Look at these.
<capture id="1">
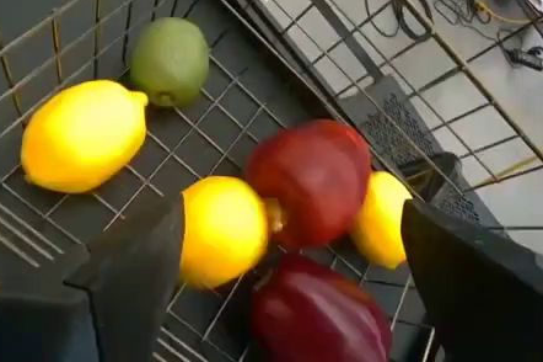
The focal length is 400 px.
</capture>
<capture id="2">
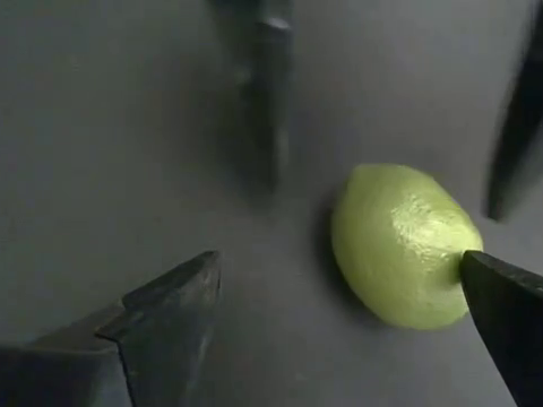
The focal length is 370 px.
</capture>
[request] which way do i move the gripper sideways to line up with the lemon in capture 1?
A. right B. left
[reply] B
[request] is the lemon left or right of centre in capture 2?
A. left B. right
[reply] B
